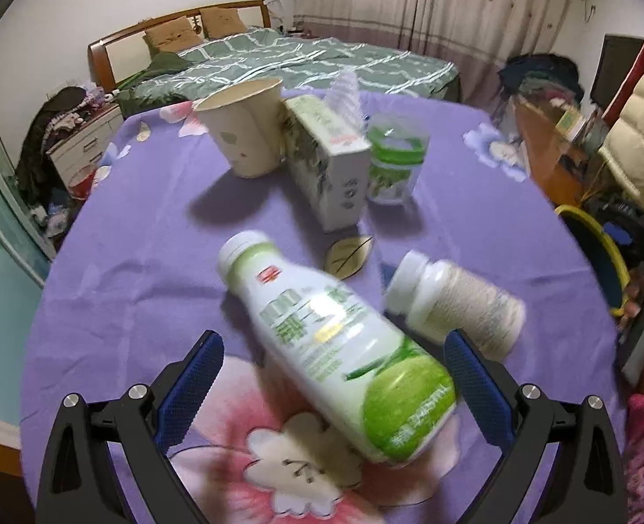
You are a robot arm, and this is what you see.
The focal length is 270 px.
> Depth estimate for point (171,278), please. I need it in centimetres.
18.6 centimeters
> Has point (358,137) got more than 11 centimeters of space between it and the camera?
Yes
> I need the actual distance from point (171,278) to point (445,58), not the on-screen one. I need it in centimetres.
311.2 centimeters
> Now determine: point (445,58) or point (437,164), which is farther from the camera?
Point (445,58)
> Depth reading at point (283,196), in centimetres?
24.4 centimeters
